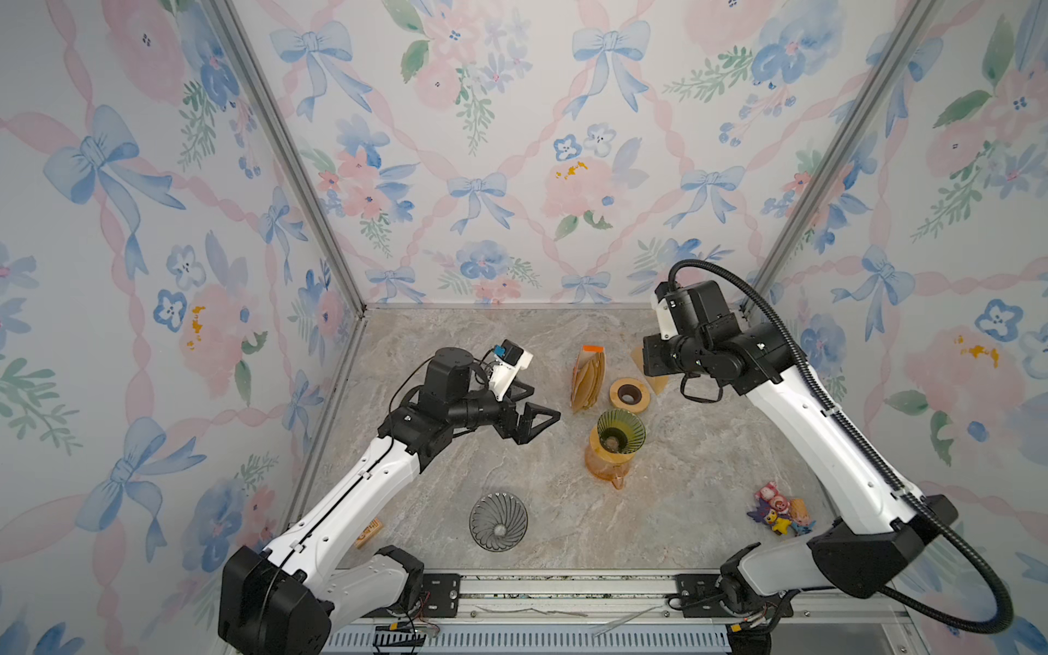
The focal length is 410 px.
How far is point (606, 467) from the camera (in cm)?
92.7
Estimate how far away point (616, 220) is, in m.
1.075
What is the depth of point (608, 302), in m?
1.291
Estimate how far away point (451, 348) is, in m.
0.620
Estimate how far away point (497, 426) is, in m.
0.667
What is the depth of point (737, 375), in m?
0.476
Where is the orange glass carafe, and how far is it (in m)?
(617, 471), 0.919 m
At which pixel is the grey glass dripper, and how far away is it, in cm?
(496, 517), 81.8 cm
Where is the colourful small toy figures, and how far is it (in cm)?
(773, 508), 83.8 cm
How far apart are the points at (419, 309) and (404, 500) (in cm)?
58.8
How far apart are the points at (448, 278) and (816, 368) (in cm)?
100.1
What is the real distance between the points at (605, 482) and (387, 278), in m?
0.837
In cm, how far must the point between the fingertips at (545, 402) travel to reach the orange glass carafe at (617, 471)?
31.5
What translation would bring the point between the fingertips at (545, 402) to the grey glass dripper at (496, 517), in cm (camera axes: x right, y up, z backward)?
-9.3, -24.3, -9.3
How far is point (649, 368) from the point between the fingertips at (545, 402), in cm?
19.2
